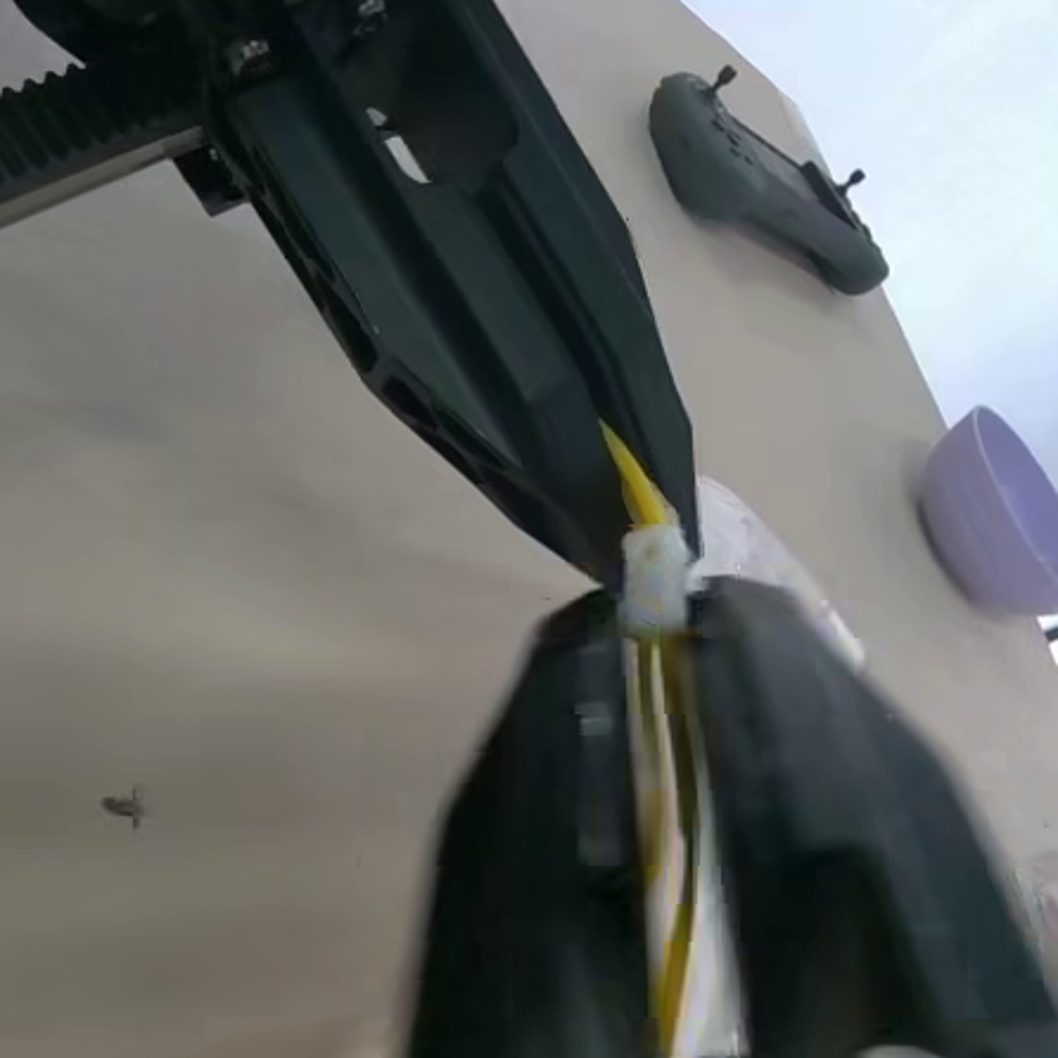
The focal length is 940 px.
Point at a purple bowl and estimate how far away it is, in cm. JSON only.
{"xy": [1002, 530], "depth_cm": 45.0}
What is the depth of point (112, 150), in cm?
10.9
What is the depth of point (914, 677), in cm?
41.5
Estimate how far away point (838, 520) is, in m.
0.43
